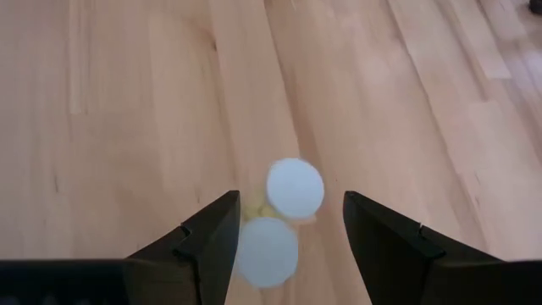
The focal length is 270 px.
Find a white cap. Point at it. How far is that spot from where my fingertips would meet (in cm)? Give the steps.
Where the fingertips would meet: at (295, 200), depth ≈ 10.9 cm
White cap: at (294, 178), depth ≈ 11.9 cm
Ahead = object depth − fingertip depth = 11.9 − 10.9 = 1.0 cm
Right of the fingertips ≈ 0.0 cm
Down from the fingertips ≈ -0.8 cm
Distance = √(ahead² + right² + down²) = √(1.0² + 0.0² + (-0.8)²) = 1.3 cm
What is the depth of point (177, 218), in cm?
16.1
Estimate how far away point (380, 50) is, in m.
0.257
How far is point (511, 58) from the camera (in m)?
0.316
